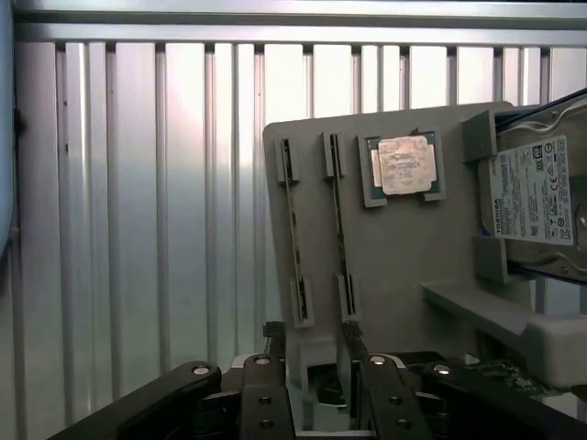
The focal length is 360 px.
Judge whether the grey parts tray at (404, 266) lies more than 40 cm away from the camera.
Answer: no
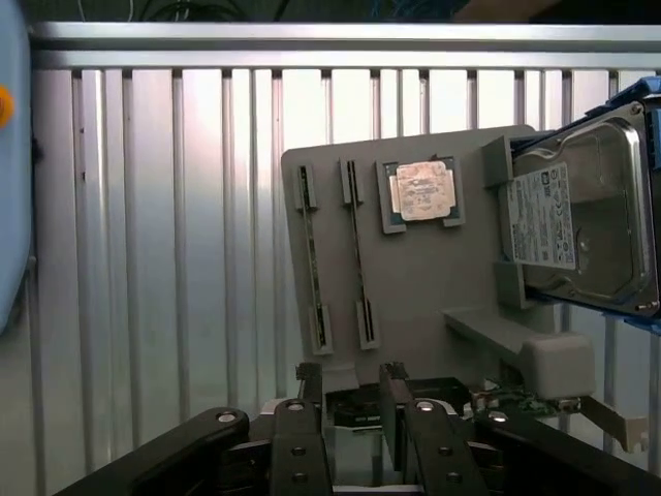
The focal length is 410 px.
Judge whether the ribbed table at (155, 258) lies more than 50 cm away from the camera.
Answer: no
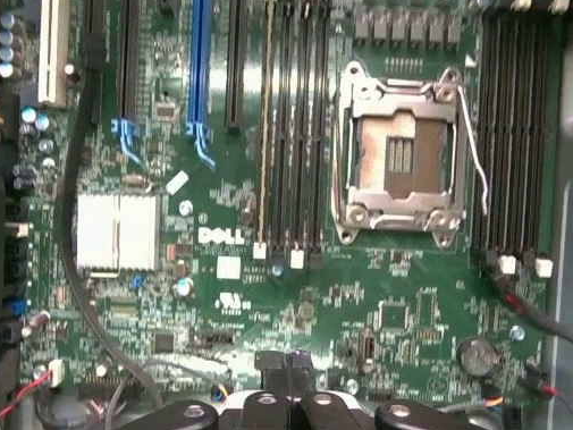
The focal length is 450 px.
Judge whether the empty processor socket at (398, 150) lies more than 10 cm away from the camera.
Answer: yes
